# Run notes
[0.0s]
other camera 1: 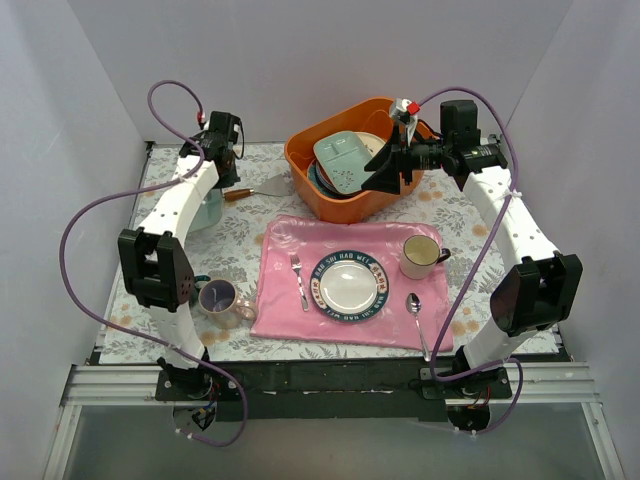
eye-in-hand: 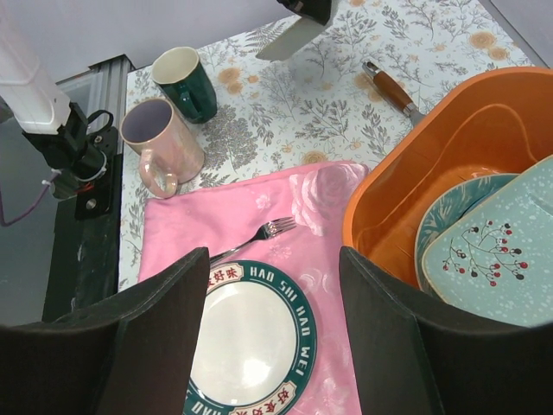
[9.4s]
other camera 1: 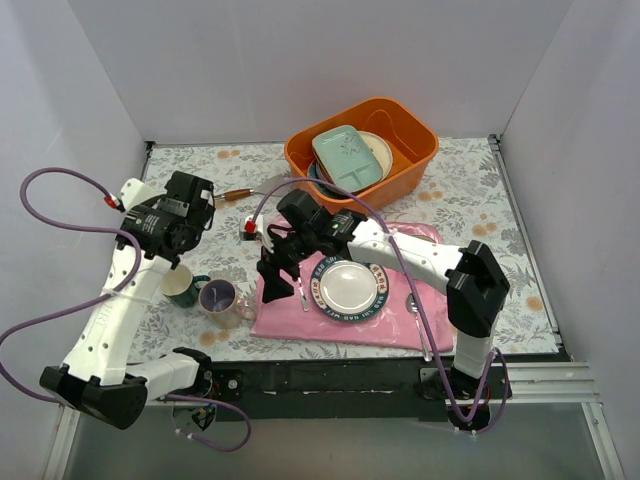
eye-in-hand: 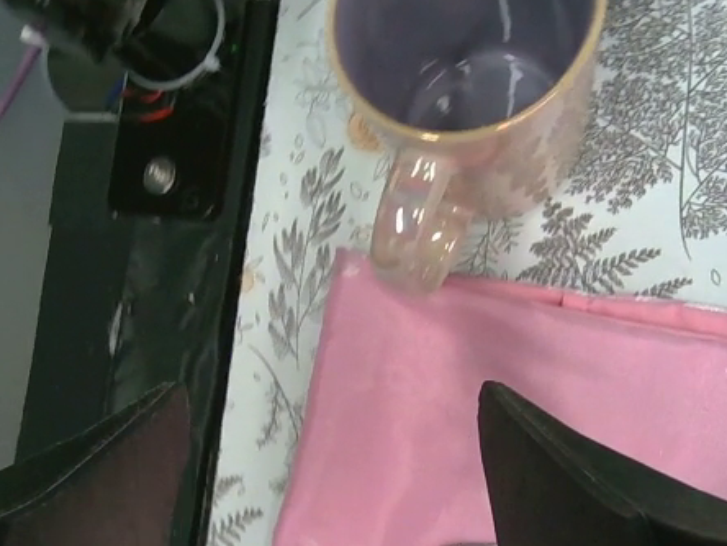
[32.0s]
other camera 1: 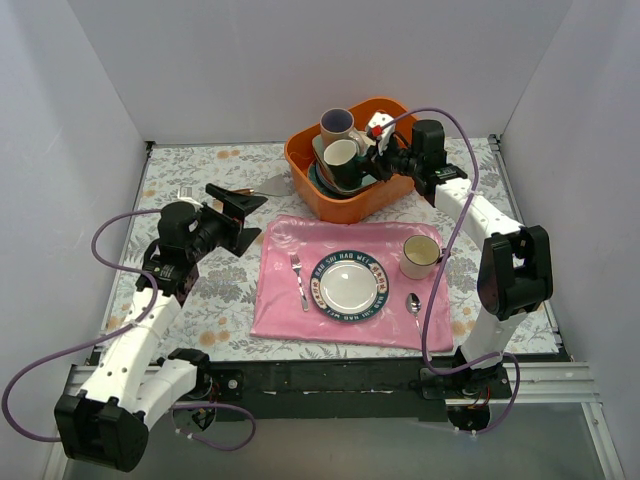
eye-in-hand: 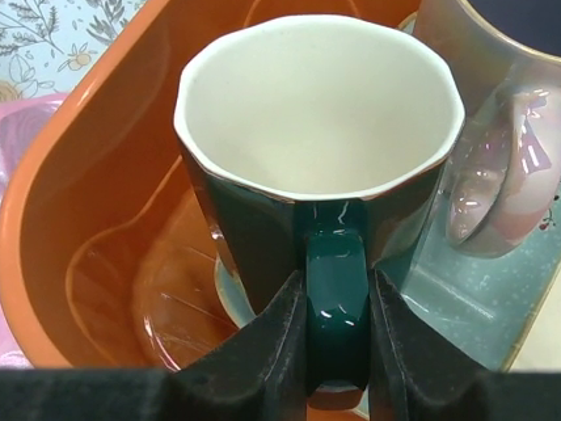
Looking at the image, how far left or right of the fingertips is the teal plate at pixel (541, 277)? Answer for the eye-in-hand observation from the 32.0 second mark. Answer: Close to 9.3 centimetres right.
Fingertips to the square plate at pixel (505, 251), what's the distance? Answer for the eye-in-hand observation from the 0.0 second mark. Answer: approx 26.9 centimetres
